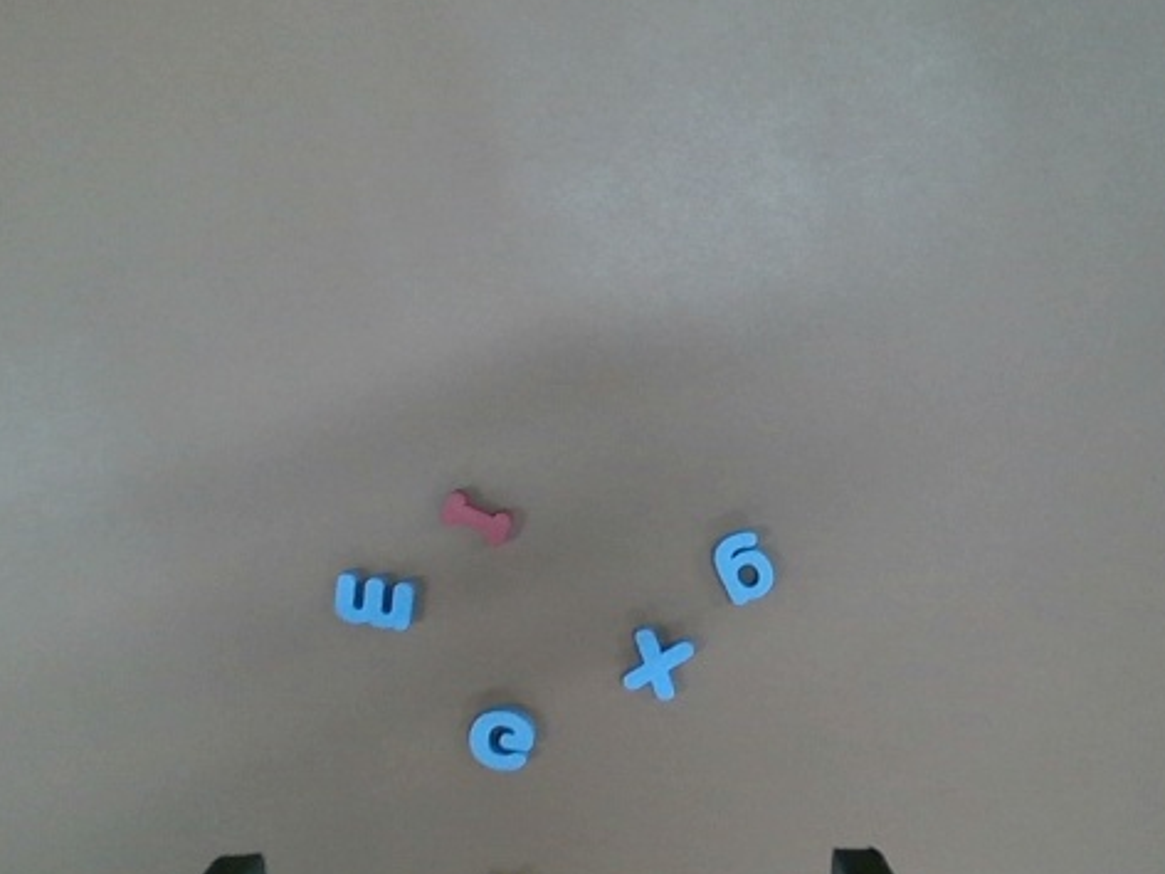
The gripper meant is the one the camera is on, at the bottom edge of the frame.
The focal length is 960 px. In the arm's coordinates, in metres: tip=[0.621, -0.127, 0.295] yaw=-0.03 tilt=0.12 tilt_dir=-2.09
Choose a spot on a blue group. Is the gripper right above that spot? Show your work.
Blue group: at (504, 734)
Where the gripper would land: (619, 508)
Offset right in the image ≈ -0.058 m
Offset up in the image ≈ -0.113 m
Image right, in the arm's axes = (cos(yaw), sin(yaw)) = (cos(-0.03), sin(-0.03)) = (1.000, -0.030)
Image up, in the arm's axes = (-sin(yaw), cos(yaw)) = (0.030, 1.000)
Move = offset right × image right + offset up × image up = -0.058 × (1.000, -0.030) + (-0.113) × (0.030, 1.000) = (-0.061, -0.111) m
Goal = tip + move = (0.621, -0.127) + (-0.061, -0.111) = (0.560, -0.238) m
Distance to move = √((-0.061)² + (-0.111)²) = 0.127 m
Lined up (within 0.02 m)? 0.127 ≥ 0.02, so no
